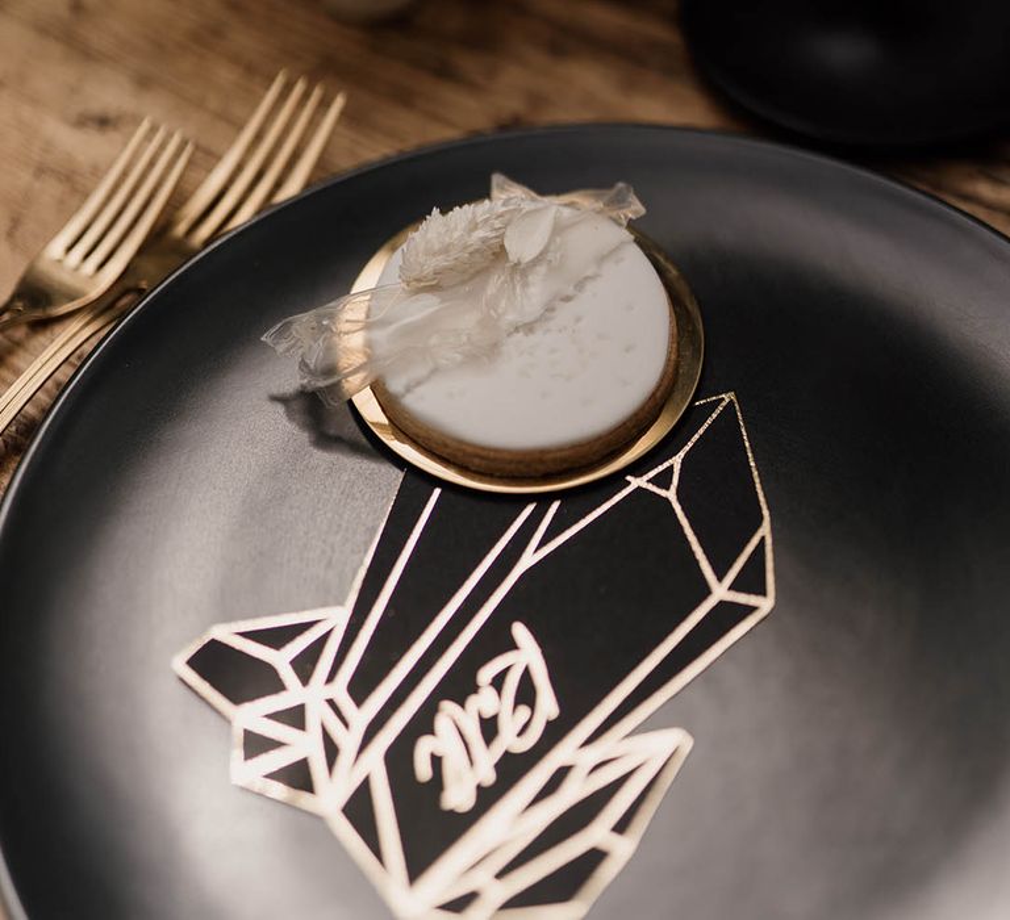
- Along its longest axis, how long is the fork tine seen at (247,170)? Answer in mm. No need to be exact.
- 47 mm.
- Along its longest axis, how long is the dried white flower seen at (455,243)? Answer in mm. No need to be exact.
- 29 mm.
- Please work out how wide the gold coaster is. Answer in mm. No need to be exact.
- 70 mm.
